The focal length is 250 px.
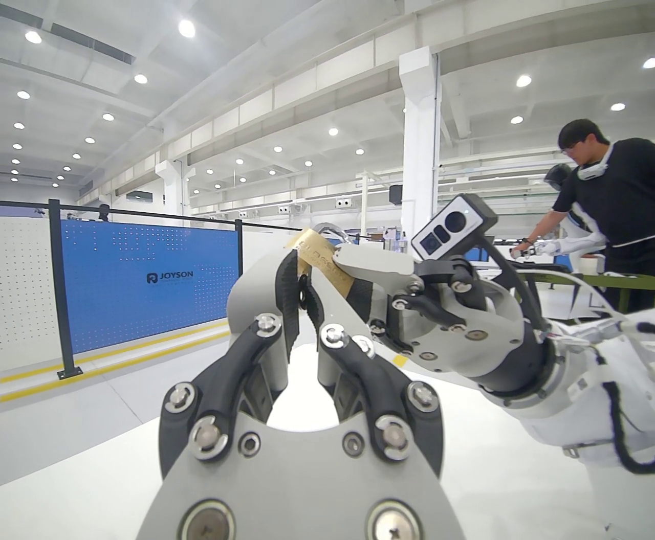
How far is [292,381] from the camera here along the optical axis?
53.6 centimetres

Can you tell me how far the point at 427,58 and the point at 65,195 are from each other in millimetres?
9083

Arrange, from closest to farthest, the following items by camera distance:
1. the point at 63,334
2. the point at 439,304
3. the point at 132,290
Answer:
the point at 439,304, the point at 63,334, the point at 132,290

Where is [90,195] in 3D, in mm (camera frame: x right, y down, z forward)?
(-6429, -2261, 6809)

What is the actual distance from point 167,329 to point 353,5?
14.640 feet

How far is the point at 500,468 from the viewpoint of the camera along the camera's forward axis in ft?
1.010

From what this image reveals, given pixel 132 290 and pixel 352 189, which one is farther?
pixel 352 189

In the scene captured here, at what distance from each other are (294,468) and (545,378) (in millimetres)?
177

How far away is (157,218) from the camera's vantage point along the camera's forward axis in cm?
205.5

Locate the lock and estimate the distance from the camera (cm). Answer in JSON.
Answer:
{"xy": [321, 258], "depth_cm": 15.0}

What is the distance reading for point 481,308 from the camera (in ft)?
0.452

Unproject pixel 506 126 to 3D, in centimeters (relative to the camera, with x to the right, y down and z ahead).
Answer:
(375.5, -278.6, 439.5)

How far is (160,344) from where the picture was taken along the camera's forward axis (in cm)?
204.7

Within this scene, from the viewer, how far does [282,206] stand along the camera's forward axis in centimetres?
678.2

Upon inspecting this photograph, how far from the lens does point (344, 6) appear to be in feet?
9.768

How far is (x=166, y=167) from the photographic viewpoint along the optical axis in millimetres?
6250

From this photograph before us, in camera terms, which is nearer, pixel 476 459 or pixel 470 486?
pixel 470 486

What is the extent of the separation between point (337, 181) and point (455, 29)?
13.158ft
